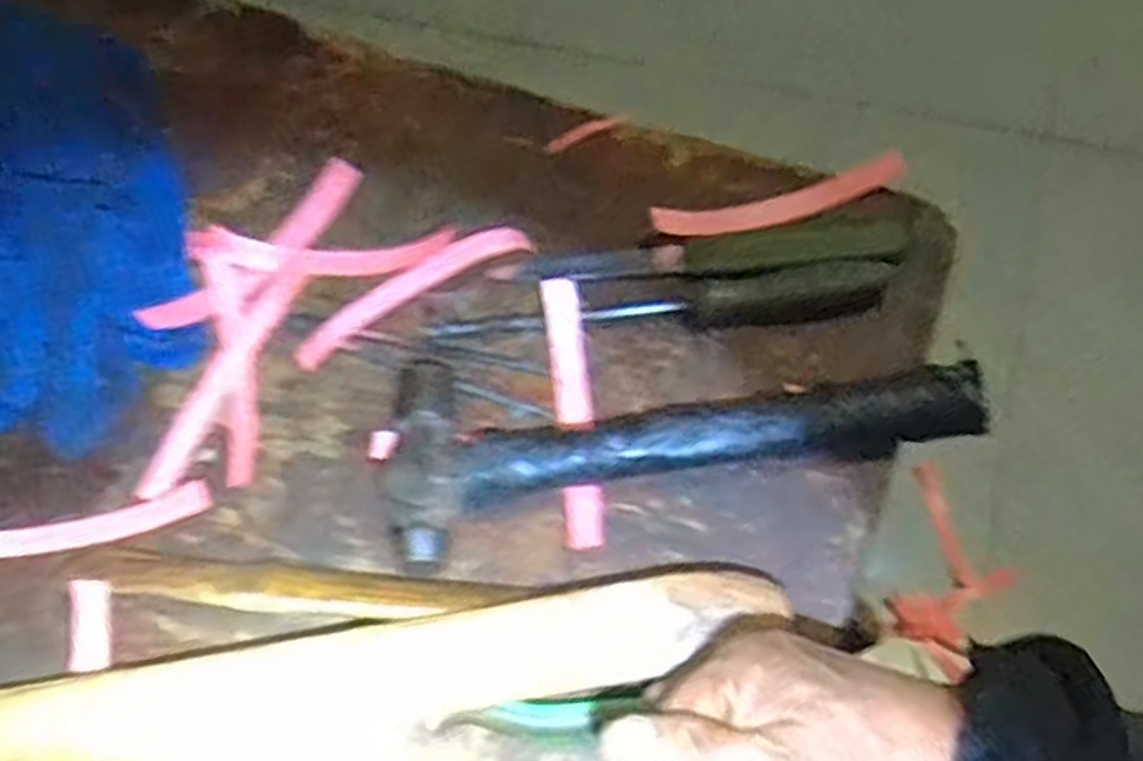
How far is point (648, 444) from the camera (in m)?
0.49
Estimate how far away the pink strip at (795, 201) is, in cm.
56.4
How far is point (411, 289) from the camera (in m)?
0.54
